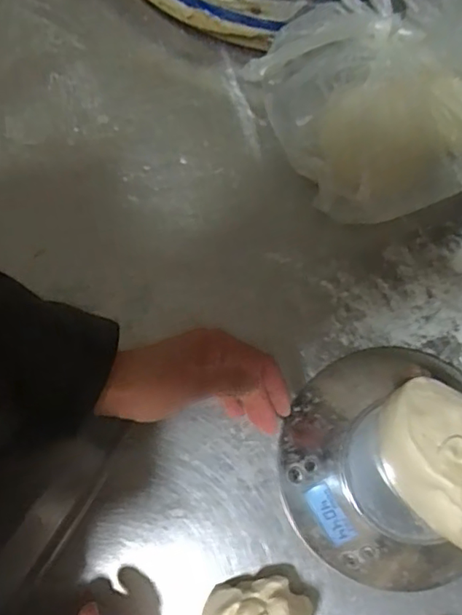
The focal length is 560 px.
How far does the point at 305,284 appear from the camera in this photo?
50.9 centimetres

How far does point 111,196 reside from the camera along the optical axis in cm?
52.8

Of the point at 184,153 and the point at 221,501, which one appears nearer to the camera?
the point at 221,501

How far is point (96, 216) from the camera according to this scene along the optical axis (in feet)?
1.720

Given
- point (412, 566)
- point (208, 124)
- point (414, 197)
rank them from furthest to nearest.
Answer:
point (208, 124) → point (414, 197) → point (412, 566)

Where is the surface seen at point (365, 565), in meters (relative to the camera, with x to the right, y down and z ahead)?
(0.106, 0.203, 0.426)

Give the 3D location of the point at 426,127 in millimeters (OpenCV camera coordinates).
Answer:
(169, -155, 491)

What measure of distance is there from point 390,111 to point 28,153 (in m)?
0.334

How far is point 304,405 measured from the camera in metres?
0.460

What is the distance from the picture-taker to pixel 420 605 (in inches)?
17.14

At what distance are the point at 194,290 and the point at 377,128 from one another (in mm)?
210

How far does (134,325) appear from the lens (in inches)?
19.28

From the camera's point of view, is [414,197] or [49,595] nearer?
[49,595]

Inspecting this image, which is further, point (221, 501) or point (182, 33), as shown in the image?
point (182, 33)

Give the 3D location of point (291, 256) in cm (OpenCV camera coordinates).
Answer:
(5.6, -4.6, 51.3)

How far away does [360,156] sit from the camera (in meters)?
0.486

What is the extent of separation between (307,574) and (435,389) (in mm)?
184

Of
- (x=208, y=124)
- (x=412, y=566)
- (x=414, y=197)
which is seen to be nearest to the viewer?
(x=412, y=566)

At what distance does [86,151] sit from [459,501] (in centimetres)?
44.0

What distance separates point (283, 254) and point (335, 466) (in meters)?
0.195

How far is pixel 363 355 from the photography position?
49.4 cm

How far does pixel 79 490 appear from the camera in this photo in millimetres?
467

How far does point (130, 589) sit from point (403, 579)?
0.713 feet
